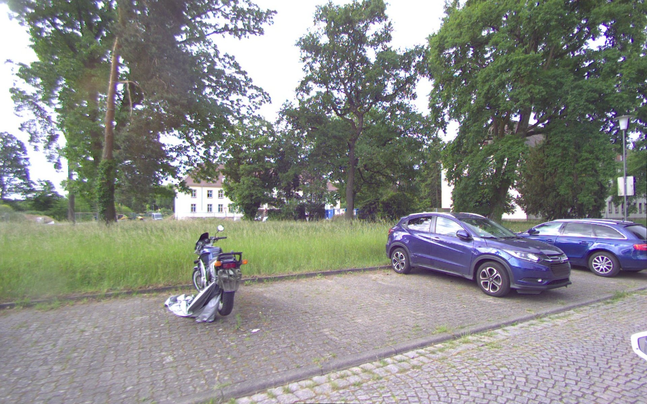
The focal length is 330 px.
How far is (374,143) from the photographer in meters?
24.1

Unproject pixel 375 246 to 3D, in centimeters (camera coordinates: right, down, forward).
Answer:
(155, 126, 1040)

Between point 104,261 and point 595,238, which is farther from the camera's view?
point 595,238

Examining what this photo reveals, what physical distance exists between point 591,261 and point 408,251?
5.21 meters

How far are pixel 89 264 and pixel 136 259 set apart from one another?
2.68ft

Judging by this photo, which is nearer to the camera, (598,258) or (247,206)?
(598,258)

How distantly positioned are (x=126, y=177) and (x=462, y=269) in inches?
737

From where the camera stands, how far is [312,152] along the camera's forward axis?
26.0 meters

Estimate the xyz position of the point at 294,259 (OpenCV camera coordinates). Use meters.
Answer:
(-0.85, 1.40, 8.76)

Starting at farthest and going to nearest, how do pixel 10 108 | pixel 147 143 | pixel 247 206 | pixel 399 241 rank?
pixel 247 206, pixel 10 108, pixel 147 143, pixel 399 241

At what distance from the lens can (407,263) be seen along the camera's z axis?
8.45 metres

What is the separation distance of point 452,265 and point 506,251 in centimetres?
124

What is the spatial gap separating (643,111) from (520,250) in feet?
76.0

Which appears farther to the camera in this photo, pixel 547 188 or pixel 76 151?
pixel 547 188

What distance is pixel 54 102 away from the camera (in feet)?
76.4

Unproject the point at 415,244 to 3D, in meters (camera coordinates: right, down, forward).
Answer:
(2.23, 0.96, 8.23)

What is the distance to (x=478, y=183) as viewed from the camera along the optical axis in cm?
2756

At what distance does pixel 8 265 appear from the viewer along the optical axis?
20.1ft

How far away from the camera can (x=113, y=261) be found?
7.06 meters

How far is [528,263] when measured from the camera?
6117 millimetres

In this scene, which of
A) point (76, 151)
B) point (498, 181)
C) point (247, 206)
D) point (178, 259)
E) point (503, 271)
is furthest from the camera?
point (247, 206)

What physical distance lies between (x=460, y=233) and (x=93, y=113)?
29.0 metres

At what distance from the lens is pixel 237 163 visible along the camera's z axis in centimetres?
5373
